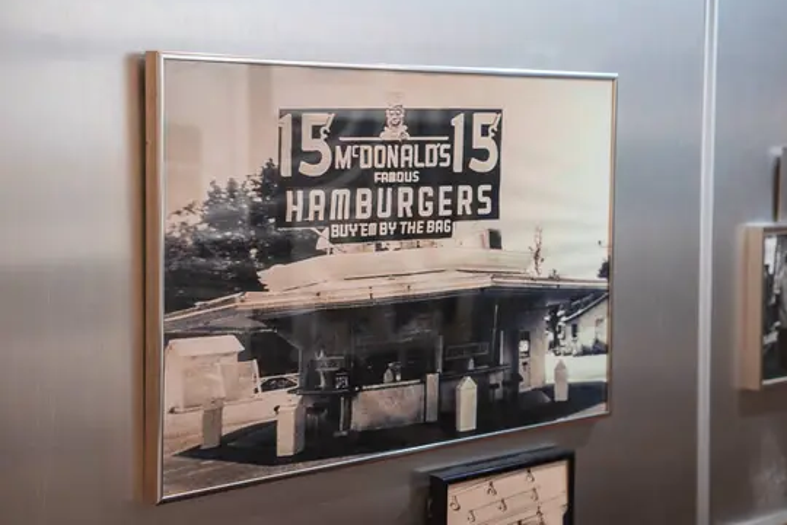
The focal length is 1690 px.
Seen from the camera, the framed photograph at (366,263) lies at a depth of 2.5 metres.
